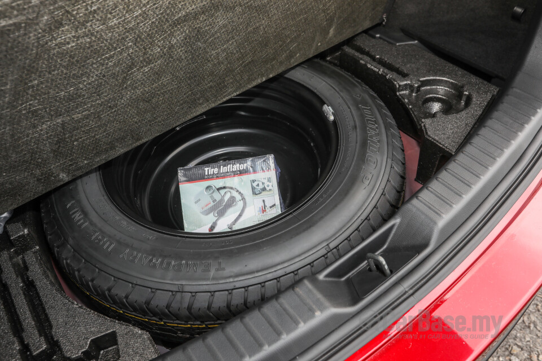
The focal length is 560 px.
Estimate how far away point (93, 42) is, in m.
0.703
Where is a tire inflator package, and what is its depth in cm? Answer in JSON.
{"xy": [229, 194], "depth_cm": 106.7}
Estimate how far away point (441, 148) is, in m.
0.921
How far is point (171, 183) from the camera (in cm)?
111.3
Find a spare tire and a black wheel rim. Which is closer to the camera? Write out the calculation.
Spare tire: at (239, 263), depth: about 81.2 cm
Black wheel rim: at (228, 140), depth: about 116.8 cm
Compare the depths: 81.2 < 116.8
Closer to the camera: spare tire
